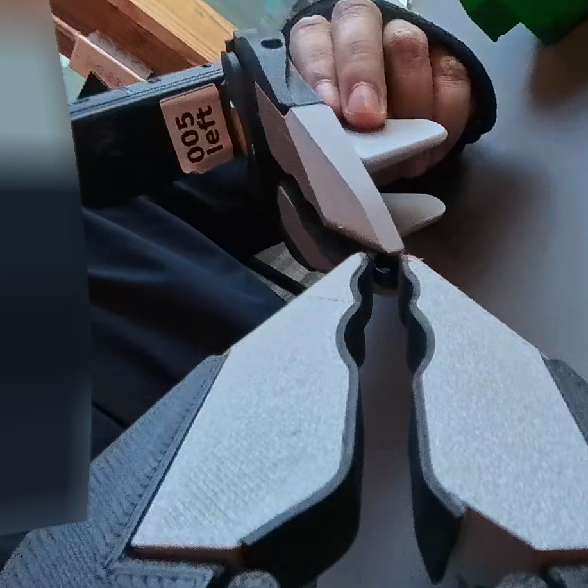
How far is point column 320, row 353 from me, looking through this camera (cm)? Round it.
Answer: 10cm
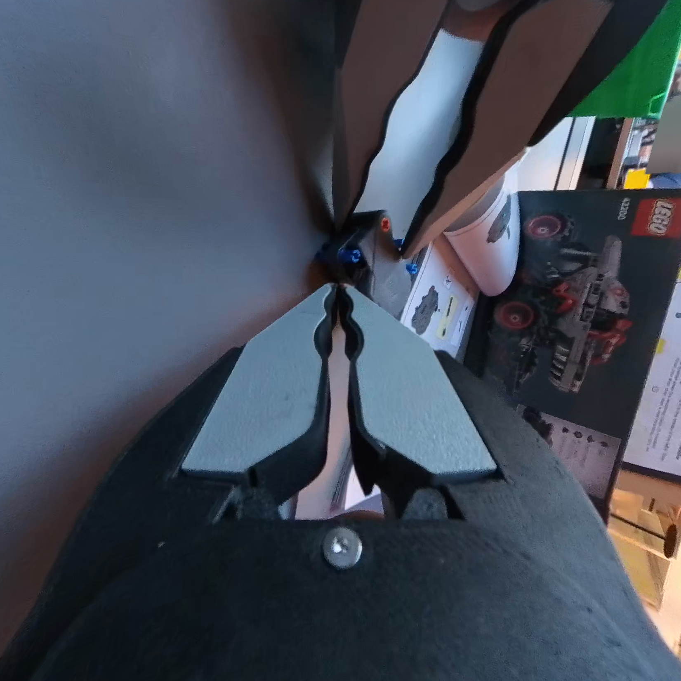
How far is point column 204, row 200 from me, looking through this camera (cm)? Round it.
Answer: 11cm
